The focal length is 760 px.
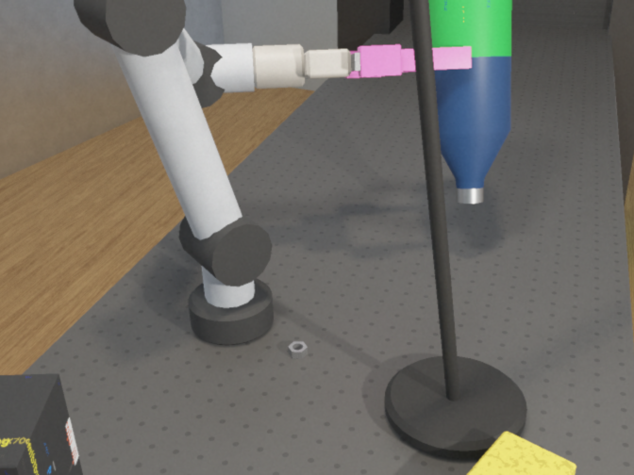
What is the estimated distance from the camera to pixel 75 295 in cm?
251.6

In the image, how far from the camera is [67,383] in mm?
697

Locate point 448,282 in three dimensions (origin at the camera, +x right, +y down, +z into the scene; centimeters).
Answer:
(9.8, 3.3, 56.3)

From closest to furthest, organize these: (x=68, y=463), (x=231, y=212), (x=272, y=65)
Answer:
(x=68, y=463)
(x=231, y=212)
(x=272, y=65)

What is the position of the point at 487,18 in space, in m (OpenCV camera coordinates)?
(0.172, -0.222, 0.764)

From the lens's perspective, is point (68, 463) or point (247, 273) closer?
point (68, 463)

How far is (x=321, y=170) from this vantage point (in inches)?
43.80

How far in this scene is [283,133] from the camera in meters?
1.250

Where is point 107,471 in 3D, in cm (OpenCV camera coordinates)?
(-16.6, 18.5, 59.9)

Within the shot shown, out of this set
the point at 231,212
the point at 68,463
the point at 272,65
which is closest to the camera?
the point at 68,463

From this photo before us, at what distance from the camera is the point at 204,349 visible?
73.6cm

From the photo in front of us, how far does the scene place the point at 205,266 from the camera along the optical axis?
70.8 cm

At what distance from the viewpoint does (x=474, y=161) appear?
808 mm

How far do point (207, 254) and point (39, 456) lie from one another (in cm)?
33.5

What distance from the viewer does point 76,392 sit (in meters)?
0.684

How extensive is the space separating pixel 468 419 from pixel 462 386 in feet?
0.135

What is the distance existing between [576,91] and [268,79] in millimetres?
826

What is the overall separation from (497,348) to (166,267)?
386mm

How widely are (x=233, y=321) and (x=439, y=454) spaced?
23.6 centimetres

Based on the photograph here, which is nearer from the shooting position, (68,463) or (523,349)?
(68,463)

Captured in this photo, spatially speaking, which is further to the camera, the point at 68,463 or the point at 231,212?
the point at 231,212

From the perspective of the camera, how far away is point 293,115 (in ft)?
4.353

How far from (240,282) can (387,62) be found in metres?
0.258
